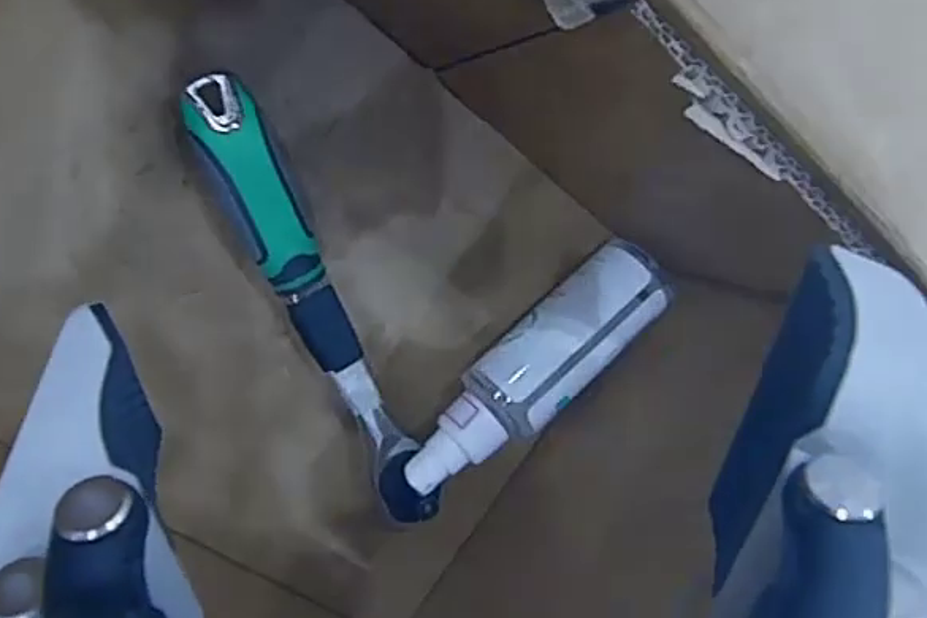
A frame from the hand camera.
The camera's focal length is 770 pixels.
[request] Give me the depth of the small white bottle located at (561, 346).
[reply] Approx. 327 millimetres.
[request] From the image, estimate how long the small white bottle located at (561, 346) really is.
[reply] Approx. 141 millimetres.
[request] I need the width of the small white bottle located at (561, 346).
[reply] Approx. 38 millimetres.
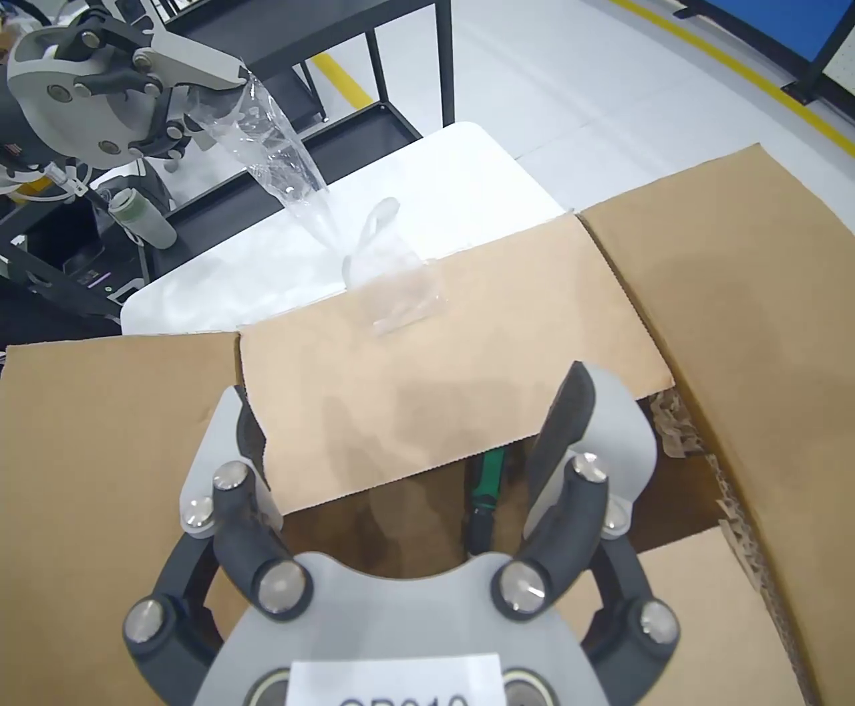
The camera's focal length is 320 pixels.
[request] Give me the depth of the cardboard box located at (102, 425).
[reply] Approx. 168 millimetres.
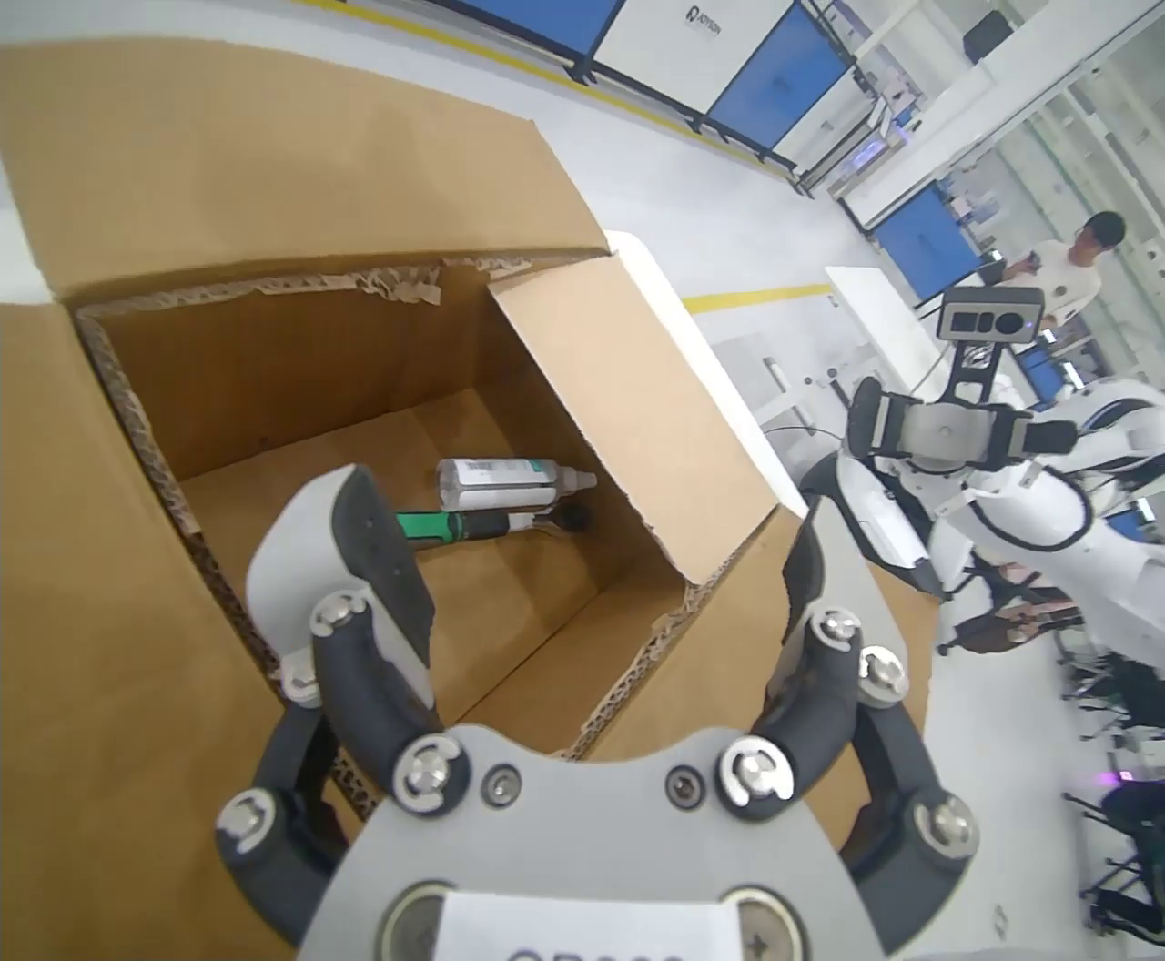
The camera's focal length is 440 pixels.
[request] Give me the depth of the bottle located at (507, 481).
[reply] Approx. 328 millimetres.
